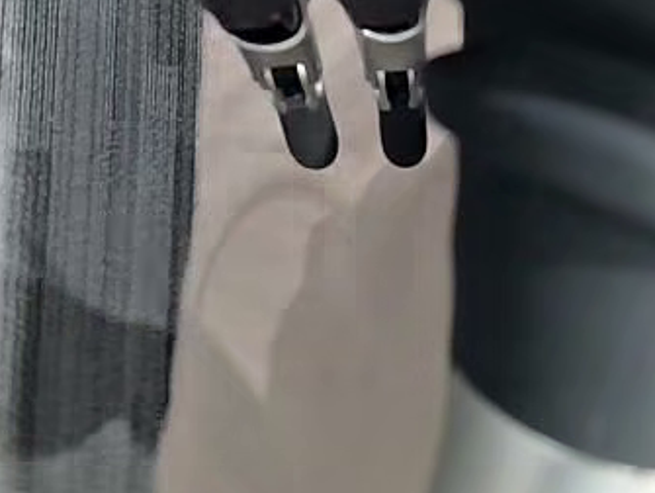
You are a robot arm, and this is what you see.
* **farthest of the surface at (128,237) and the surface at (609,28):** the surface at (128,237)
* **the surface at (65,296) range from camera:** 69.8cm
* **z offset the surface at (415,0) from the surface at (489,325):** 3.0cm
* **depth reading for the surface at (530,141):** 6.3cm
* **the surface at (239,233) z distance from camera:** 25.5cm
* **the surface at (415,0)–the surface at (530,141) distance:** 5.4cm
